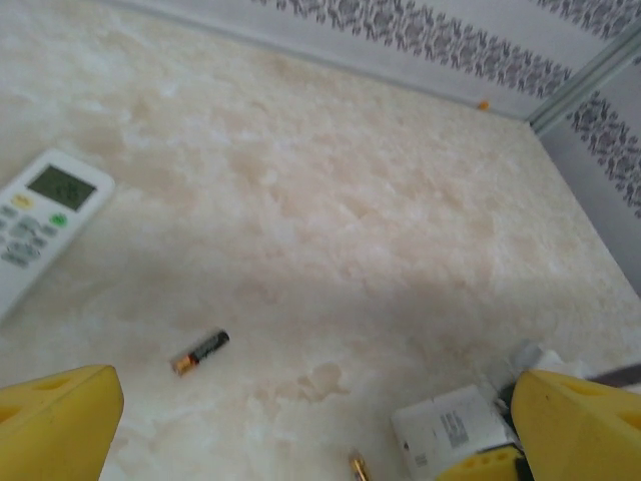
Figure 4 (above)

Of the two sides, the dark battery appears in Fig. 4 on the left.
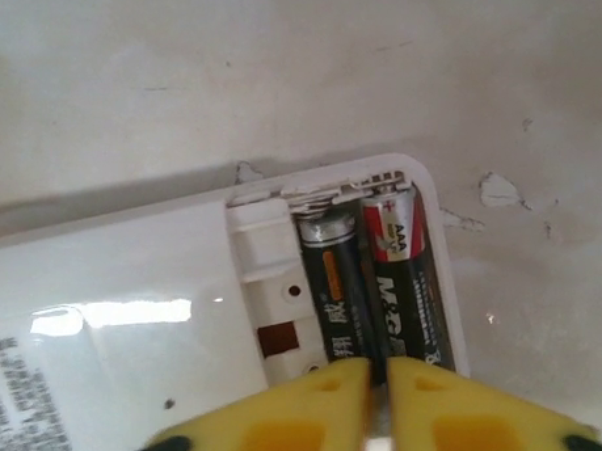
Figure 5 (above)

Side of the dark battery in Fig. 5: right.
